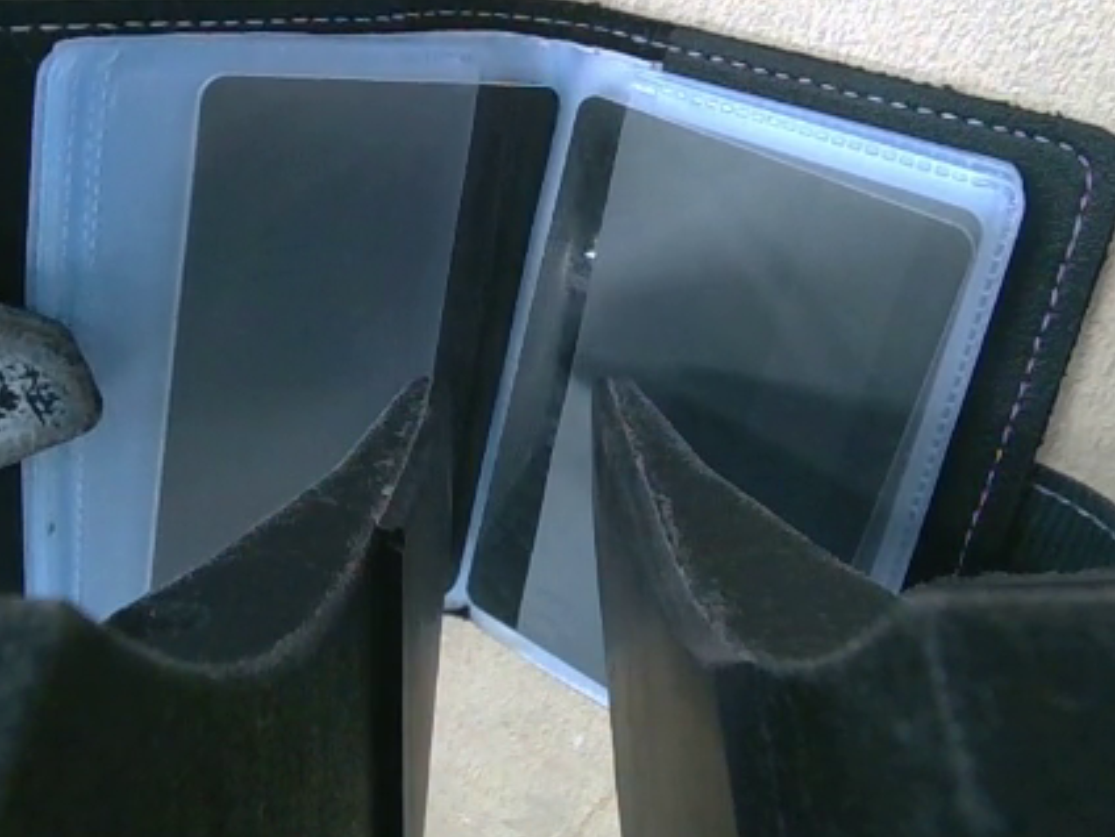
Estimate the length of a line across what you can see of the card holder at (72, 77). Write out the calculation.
Physical span: about 11.6 cm
Edge pixels: (47, 313), (1083, 306)
Span in the image = sqrt((1083 - 47)^2 + (313 - 306)^2) = 1036 px
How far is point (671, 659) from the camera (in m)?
0.07
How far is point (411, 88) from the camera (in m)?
0.14
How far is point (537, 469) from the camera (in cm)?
16.9
